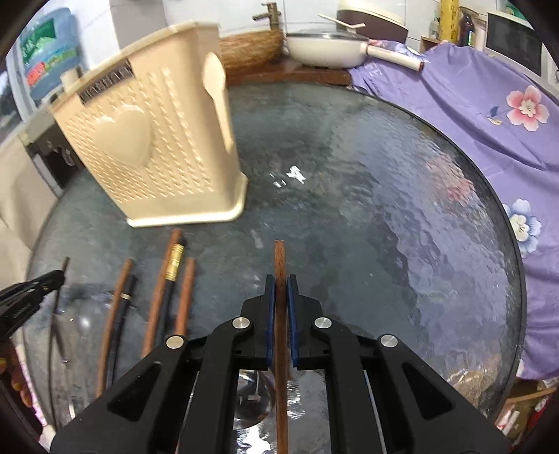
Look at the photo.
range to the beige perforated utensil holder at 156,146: 12.4 centimetres
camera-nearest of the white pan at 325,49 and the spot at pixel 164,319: The spot at pixel 164,319
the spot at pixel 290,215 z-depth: 18.7 centimetres
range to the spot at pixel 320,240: 16.9 centimetres
